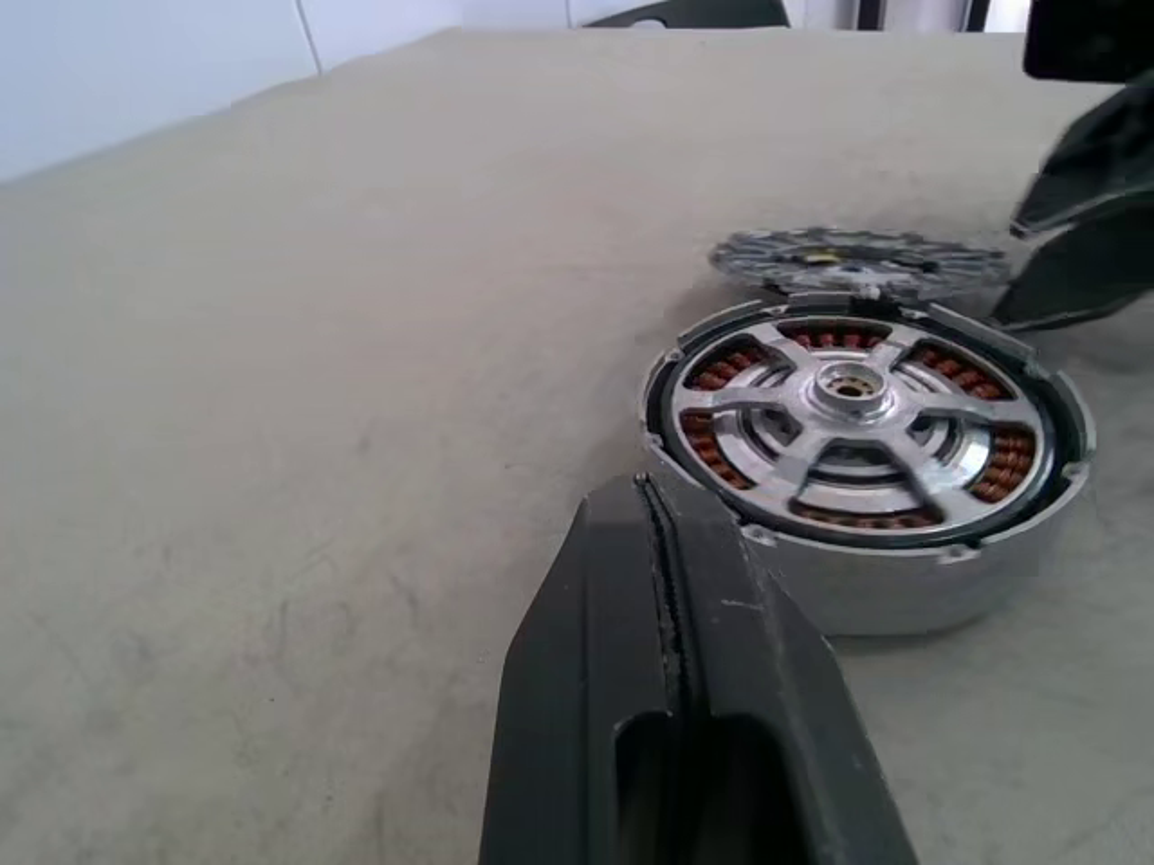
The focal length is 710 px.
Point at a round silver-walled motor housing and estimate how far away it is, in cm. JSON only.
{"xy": [868, 427], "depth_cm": 15.2}
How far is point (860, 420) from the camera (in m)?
0.153
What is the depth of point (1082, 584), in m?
0.146
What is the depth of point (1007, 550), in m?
0.126
